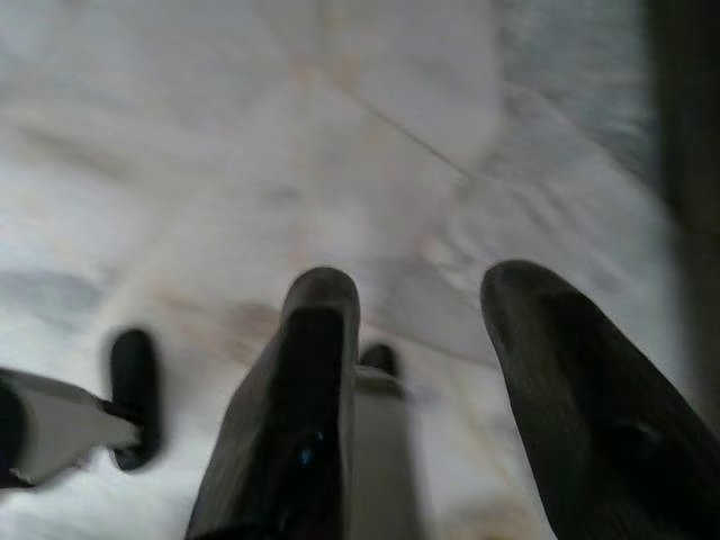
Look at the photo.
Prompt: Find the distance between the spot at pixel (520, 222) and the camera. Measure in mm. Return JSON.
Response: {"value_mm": 647}

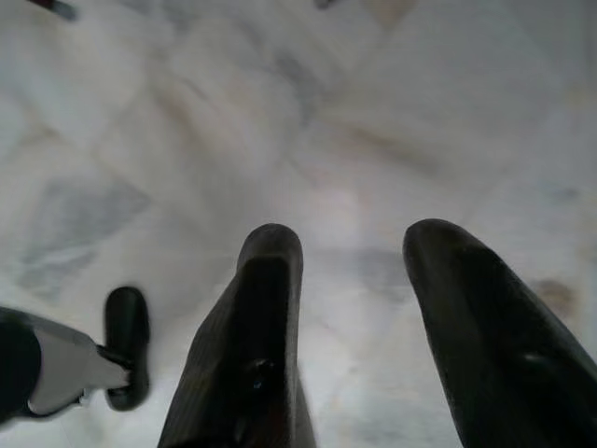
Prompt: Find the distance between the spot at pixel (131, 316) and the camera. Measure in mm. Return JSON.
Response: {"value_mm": 610}

